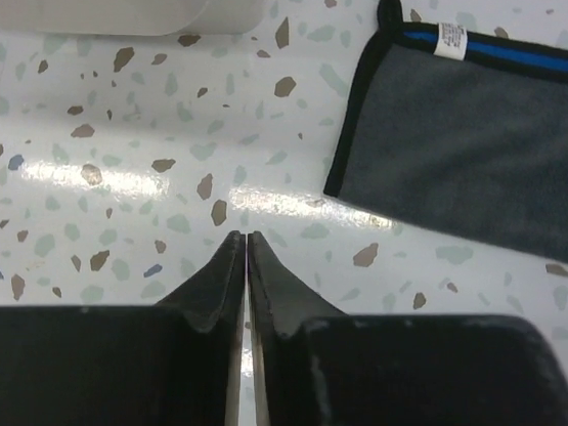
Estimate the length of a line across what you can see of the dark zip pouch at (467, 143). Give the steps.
Real span ≈ 15.2 cm
Opposite edges: (443, 232), (496, 37)
Span in pixels = √((496 - 443)² + (232 - 37)²) = 202 px
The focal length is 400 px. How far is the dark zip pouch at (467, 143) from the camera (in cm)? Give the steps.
Depth = focal length · real span / span in pixels = 400 · 15.2 / 202 = 30.1 cm
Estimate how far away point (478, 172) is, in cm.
29.0
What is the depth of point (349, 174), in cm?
29.4
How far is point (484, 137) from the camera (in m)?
0.29
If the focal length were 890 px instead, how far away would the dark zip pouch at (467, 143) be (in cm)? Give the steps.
Depth = focal length · real span / span in pixels = 890 · 15.2 / 202 = 67.0 cm
